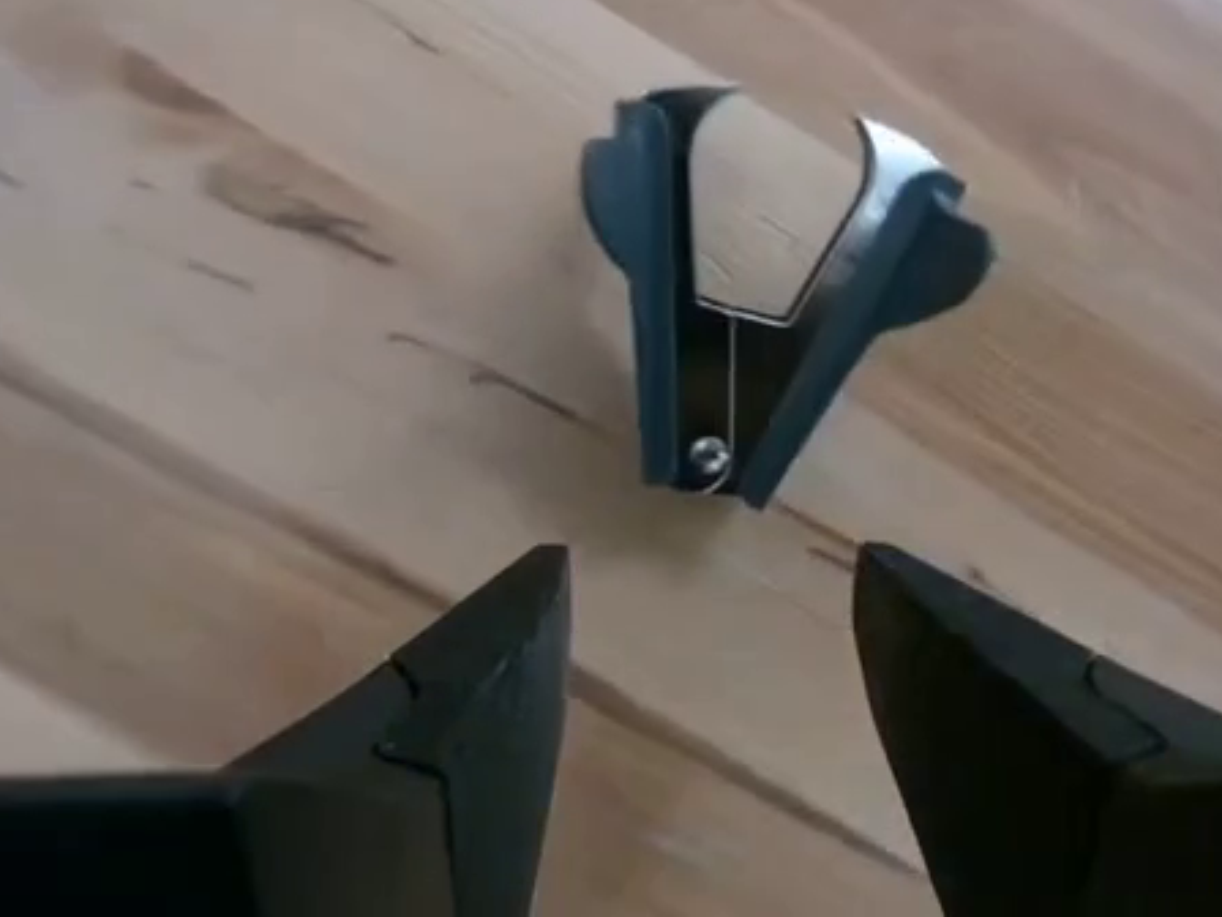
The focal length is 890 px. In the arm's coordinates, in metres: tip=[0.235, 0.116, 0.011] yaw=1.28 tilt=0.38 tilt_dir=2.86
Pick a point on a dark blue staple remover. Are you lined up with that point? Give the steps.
Dark blue staple remover: at (743, 369)
Where the gripper would land: (711, 553)
Offset right in the image: about 0.003 m
Offset up in the image: about 0.027 m
Image right, in the arm's axes = (cos(yaw), sin(yaw)) = (cos(1.28), sin(1.28)) = (0.287, 0.958)
Image up, in the arm's axes = (-sin(yaw), cos(yaw)) = (-0.958, 0.287)
Move = offset right * image right + offset up * image up = 0.003 * (0.287, 0.958) + 0.027 * (-0.958, 0.287) = (-0.025, 0.011) m
New position = tip + move = (0.235, 0.116) + (-0.025, 0.011) = (0.210, 0.127) m
Length of the move = sqrt((-0.025)^2 + 0.011^2) = 0.027 m
Lined up (within 0.02 m)? 0.027 >= 0.02, so no
